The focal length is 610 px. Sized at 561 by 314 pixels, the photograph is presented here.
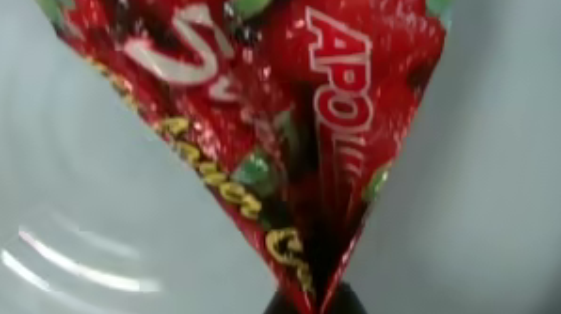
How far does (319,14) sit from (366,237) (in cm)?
4.8

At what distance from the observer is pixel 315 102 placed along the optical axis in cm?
7.9

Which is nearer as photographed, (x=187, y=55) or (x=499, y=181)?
(x=187, y=55)

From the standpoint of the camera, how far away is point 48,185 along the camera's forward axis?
111 mm

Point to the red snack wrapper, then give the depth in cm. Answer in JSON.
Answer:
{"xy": [264, 98], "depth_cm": 7.9}

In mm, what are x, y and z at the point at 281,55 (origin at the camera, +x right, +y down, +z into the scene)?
(0, -13, 77)

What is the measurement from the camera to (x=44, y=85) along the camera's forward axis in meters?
0.10

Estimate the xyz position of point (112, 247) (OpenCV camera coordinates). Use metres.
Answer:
(-0.030, 0.016, 0.113)

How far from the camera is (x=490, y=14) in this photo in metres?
0.09

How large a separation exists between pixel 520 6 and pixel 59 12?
6.8 cm

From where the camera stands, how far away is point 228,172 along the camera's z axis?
8.2 cm

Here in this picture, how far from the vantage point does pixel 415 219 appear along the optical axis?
0.11 meters

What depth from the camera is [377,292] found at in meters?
0.11

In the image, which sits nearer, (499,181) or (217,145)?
(217,145)

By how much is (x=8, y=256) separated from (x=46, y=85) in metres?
0.03

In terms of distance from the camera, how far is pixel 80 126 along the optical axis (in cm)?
10.6
